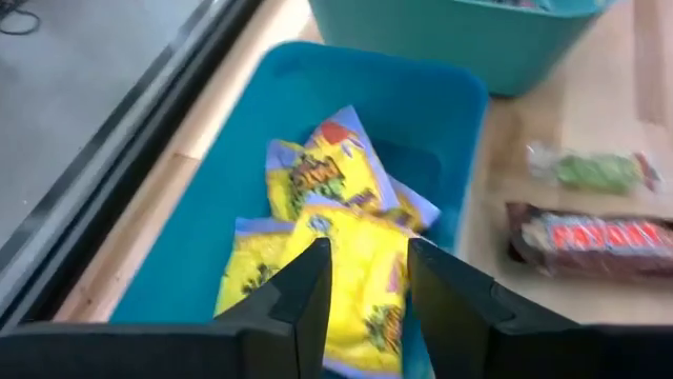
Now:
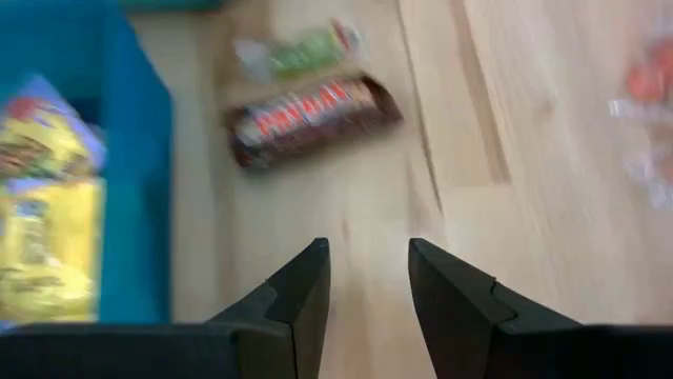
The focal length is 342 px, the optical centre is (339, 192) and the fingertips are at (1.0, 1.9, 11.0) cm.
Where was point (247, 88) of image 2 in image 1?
[525, 184]
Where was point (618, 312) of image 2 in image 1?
out of view
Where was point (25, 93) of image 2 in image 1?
[337, 119]
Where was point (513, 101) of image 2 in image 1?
out of view
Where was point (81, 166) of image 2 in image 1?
[368, 202]
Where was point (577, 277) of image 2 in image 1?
out of view
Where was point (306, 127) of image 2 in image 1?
[610, 256]
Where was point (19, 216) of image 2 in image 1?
[307, 226]
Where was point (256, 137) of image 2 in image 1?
[542, 240]
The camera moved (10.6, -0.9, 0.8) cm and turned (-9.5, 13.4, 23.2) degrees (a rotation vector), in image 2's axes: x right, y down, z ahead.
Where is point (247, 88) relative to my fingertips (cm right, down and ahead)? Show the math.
Match in image 1: (525, 184)
Lens distortion: small
Without the rotation = (525, 184) rotated by (9.5, -13.4, -23.2) degrees = (410, 77)
Shift in x = 410 - 247 = 163 px
Pixels from centre = 410 - 339 = 71 px
Depth = (focal length * move right - pixels from centre * move ahead) / shift = (342 * 10.6 - 71 * 0.8) / 163 = (3625.2 - 56.8) / 163 = 3568.4 / 163 = 21.9 cm
Right of the camera = (x - centre x) * depth / focal length = (247 - 339) * 21.9 / 342 = -5.9 cm
Down from the camera = (y - centre y) * depth / focal length = (88 - 192) * 21.9 / 342 = -6.7 cm
From the fingertips = (right, down, depth) - fingertips = (-5.9, -6.7, 21.9) - (1.0, 1.9, 11.0) = (-6.9, -8.6, 10.9) cm
Is that point where the fingertips would close? no
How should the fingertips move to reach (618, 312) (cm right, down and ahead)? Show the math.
Match in image 1: out of view, so can't triangulate
Estimated depth: about 17.7 cm
Right of the camera: about 14.7 cm
Down from the camera: about 6.3 cm
From the fingertips = (right, down, depth) - fingertips = (14.7, 6.3, 17.7) - (1.0, 1.9, 11.0) = (13.7, 4.4, 6.7) cm
Is that point where the fingertips would close? no
